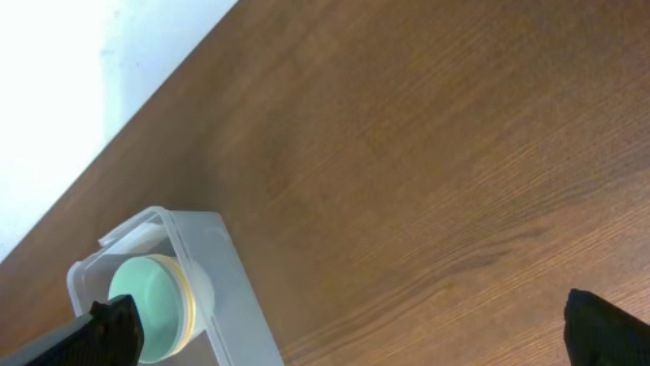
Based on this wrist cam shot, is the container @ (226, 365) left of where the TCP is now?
yes
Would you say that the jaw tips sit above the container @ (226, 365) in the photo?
yes
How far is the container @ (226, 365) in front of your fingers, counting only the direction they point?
218 mm
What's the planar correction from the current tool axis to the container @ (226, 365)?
115 mm left and 279 mm down
